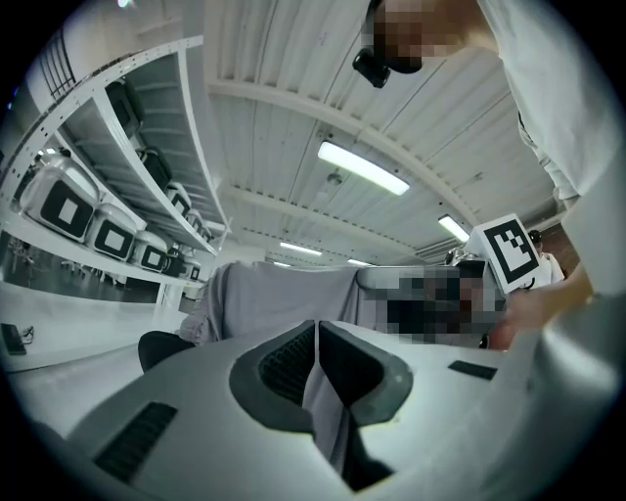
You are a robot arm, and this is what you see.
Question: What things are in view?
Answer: Gripper jaws, grey cloth, shelves, black-and-white markers, ceiling lights, a person.

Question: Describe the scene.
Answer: A fisheye view looks past a gripper's dark jaws toward grey fabric in a large indoor space. A person in a white top leans in on the right near a black-and-white marker, and white shelves holding items with similar markers stand on the left. Long bright lights hang from a ribbed white ceiling.

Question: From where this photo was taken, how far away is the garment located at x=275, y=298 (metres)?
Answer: 0.22

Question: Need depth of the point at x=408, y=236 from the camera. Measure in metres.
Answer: 3.33

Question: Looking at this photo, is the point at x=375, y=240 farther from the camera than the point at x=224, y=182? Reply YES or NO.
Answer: YES.

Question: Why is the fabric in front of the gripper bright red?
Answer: The fabric in front of the gripper is grey, not bright red.

